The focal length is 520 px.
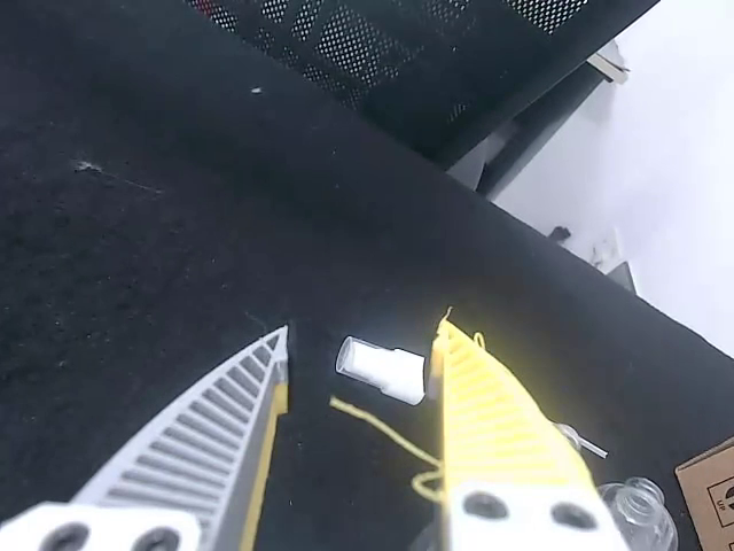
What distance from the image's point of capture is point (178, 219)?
256 mm

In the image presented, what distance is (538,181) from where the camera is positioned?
196.6 cm

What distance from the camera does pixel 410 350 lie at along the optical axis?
0.897 ft

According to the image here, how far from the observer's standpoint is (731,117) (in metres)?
1.47

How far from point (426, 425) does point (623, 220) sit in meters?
1.74

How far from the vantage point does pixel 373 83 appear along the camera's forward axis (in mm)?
486

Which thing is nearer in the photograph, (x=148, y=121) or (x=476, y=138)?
(x=148, y=121)

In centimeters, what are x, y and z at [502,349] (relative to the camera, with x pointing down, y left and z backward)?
(4.8, -8.8, -31.0)

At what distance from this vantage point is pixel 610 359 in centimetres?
35.8

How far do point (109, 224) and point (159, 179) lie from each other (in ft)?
0.14

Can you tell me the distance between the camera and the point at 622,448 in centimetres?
30.4

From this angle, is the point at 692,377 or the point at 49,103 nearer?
the point at 49,103

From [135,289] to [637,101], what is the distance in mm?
1853

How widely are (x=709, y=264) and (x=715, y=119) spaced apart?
0.49 m

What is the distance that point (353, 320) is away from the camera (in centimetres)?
26.8

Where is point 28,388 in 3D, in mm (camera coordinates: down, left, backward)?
(40, 110, -178)

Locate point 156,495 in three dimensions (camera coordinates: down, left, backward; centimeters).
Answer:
(3.4, 3.0, -8.0)

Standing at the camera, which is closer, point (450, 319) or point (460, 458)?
point (460, 458)

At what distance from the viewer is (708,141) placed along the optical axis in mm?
1513

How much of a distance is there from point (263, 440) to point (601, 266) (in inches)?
73.34

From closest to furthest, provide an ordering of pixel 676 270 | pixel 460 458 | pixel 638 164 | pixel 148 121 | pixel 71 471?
pixel 460 458 → pixel 71 471 → pixel 148 121 → pixel 676 270 → pixel 638 164

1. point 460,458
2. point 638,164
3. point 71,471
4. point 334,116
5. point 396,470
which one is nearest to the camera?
point 460,458

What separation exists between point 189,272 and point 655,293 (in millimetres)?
1491
